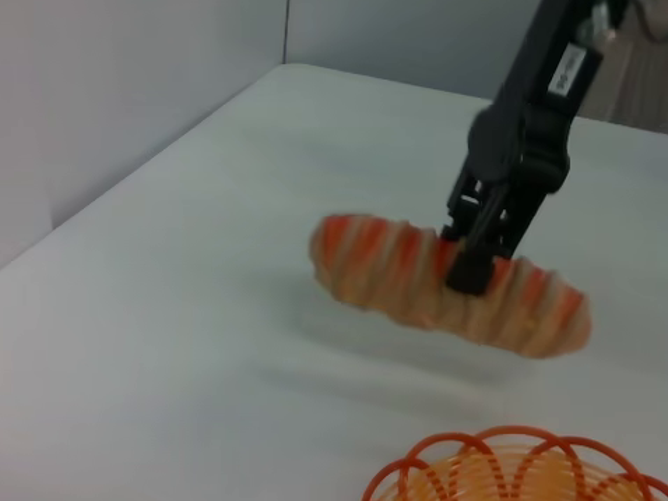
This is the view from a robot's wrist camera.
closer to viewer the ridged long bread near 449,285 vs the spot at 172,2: The ridged long bread near 449,285.
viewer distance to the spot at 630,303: 53.9 cm.
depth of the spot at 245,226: 58.4 cm.
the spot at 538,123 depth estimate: 37.7 cm.
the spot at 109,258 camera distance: 53.6 cm.
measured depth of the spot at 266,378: 44.9 cm.
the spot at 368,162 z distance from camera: 68.5 cm.
